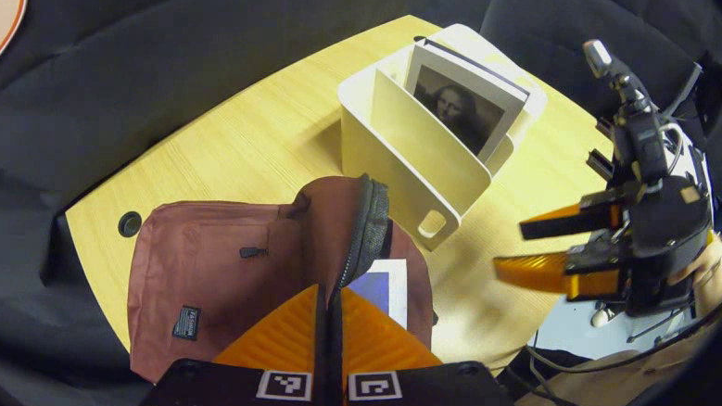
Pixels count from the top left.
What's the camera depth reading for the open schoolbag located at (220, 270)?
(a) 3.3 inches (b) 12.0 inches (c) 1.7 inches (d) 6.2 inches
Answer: b
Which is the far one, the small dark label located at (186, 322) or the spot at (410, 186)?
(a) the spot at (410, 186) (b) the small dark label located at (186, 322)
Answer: a
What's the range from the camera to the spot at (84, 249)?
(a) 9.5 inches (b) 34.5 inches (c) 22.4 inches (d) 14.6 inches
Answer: d
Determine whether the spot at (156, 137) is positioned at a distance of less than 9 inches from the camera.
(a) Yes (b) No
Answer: b
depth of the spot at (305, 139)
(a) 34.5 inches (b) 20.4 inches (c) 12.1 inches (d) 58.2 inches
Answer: b
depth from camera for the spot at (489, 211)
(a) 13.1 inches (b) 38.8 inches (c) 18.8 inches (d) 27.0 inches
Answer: c
